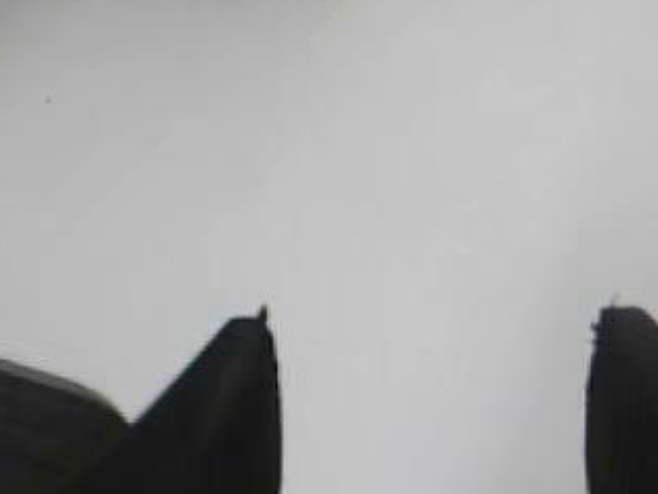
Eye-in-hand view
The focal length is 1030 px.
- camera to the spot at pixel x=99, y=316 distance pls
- 36.9 cm
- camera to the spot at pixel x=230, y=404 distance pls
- 9.7 cm
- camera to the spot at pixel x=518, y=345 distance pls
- 34.1 cm
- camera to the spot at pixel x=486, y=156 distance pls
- 37.5 cm
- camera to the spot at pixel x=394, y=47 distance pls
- 40.4 cm
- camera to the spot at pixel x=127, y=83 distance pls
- 41.4 cm
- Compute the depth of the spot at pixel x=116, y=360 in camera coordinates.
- 36.0 cm
